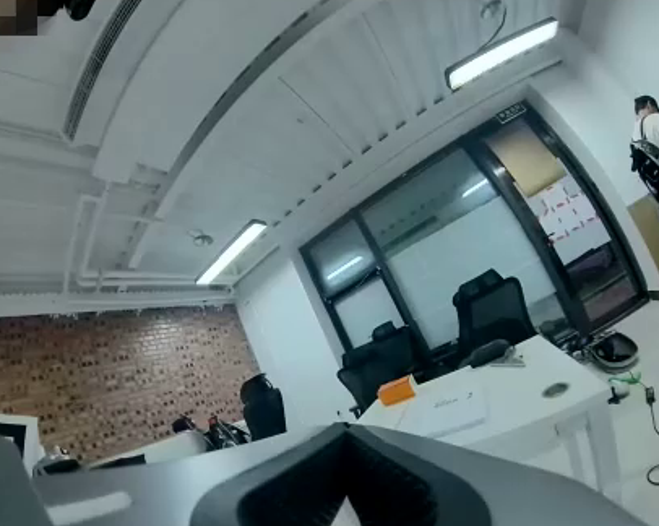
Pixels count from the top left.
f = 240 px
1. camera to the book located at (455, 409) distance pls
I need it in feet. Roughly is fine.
2 feet
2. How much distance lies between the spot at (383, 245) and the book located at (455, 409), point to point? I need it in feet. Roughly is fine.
8 feet
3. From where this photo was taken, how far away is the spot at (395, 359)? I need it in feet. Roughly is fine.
8 feet
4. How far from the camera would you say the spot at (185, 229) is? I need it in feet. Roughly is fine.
8 feet
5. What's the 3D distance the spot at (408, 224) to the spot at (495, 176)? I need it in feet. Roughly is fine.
4 feet
